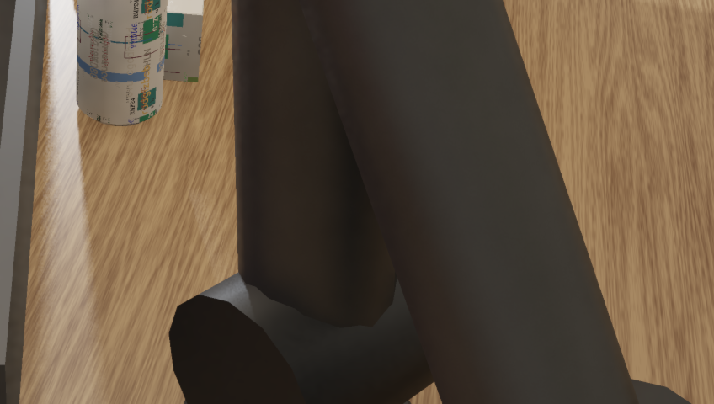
Measured from the camera, pixel (90, 15) is 0.959 m away.
Looking at pixel (613, 2) and pixel (422, 396), the one further back is pixel (613, 2).
In the comparison between pixel (558, 28) and pixel (1, 259), the closer to the camera is pixel (1, 259).
The actual distance between pixel (12, 1) and pixel (613, 2) is close to 0.558 m.
Pixel (558, 28) and pixel (90, 15) sit about 0.463 m from each other.
